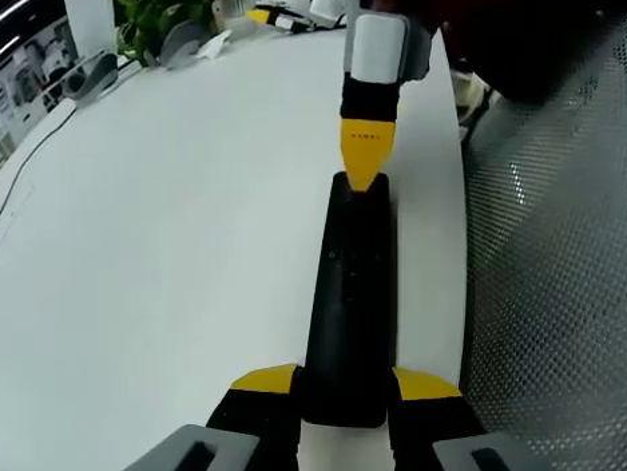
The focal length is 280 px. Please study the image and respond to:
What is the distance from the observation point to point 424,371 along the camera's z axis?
0.383 ft

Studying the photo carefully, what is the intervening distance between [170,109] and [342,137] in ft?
0.975

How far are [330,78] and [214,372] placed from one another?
12.70 inches

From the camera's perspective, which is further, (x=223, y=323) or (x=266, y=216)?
(x=266, y=216)

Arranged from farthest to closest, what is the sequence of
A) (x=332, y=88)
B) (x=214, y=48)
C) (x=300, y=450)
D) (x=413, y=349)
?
(x=214, y=48)
(x=332, y=88)
(x=413, y=349)
(x=300, y=450)

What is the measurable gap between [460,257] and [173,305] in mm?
174

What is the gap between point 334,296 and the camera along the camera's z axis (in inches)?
5.22

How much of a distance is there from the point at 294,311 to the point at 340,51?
0.396m

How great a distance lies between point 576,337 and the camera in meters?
0.069

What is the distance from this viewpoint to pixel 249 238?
175 millimetres

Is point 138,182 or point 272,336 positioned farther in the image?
point 138,182

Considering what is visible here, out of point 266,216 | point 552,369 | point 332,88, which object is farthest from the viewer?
point 332,88

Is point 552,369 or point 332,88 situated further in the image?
point 332,88

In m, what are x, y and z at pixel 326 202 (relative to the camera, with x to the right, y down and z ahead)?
(0.009, -0.021, 0.185)

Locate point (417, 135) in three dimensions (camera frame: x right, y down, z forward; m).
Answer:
(0.088, -0.086, 0.220)

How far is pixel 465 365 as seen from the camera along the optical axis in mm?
120

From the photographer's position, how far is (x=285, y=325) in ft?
0.461

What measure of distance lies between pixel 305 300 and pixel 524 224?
0.412 ft

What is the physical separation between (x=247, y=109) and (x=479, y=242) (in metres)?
0.254

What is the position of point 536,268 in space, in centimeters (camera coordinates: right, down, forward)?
(10.6, 1.7, 10.3)

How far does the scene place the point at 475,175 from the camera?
177 millimetres

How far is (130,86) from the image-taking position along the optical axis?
427 mm

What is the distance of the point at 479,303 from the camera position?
0.133 m
